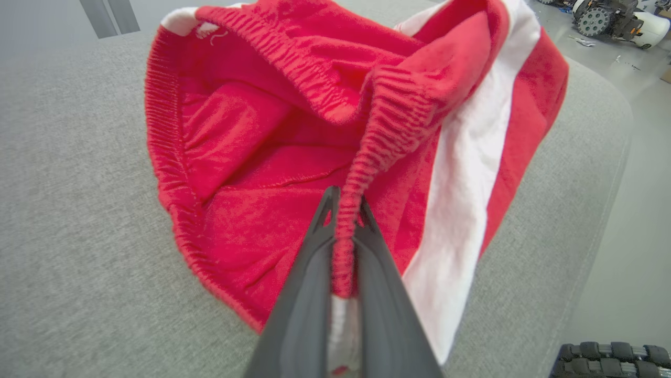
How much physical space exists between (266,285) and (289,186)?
0.054 metres

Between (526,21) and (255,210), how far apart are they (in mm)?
161

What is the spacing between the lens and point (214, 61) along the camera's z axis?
13.5 cm

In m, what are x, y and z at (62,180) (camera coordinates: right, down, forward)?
(-0.146, 0.000, 0.130)

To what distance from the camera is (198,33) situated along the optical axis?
0.125m

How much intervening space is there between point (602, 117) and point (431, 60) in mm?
323

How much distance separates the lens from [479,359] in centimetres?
11.8

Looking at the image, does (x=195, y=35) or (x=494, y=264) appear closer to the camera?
(x=195, y=35)

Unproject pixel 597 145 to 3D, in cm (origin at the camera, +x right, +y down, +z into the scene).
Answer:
(26.1, -3.6, 24.4)

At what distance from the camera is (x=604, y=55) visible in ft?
6.059

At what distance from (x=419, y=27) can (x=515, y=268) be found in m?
0.152

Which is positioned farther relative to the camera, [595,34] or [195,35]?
[595,34]

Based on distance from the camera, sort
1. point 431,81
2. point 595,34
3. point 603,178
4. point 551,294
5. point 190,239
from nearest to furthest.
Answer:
point 431,81 < point 190,239 < point 551,294 < point 603,178 < point 595,34

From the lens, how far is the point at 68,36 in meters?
0.433

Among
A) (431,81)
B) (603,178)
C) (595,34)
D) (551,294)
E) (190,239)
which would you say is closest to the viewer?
(431,81)

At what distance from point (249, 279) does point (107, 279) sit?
0.060 meters

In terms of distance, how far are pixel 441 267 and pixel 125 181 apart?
16.3 cm

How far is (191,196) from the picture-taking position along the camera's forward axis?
12.8 cm

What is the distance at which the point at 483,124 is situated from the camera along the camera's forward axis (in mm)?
119

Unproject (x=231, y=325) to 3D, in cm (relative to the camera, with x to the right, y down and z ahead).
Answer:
(-4.3, 6.0, 10.4)

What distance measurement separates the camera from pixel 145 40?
247 mm

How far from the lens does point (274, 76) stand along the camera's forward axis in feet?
0.432

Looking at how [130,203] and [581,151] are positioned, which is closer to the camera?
[130,203]
